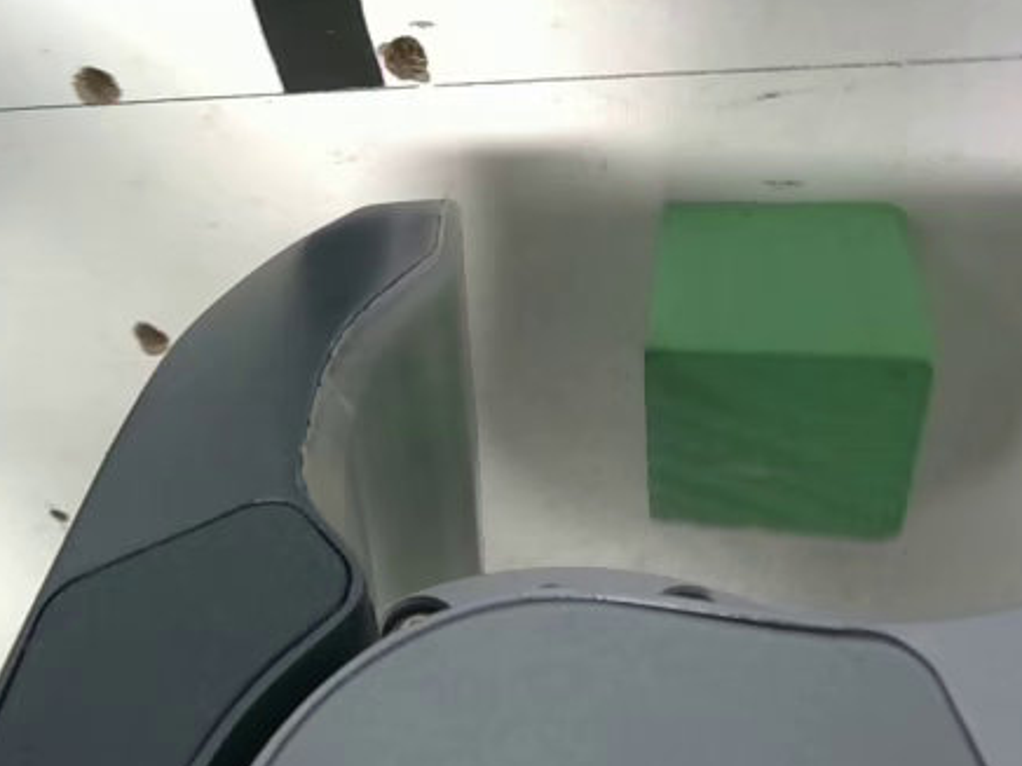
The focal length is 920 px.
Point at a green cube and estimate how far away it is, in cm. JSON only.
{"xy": [788, 361], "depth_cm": 12.9}
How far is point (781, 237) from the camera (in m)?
0.149
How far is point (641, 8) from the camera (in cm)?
14.3
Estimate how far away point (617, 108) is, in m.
0.154
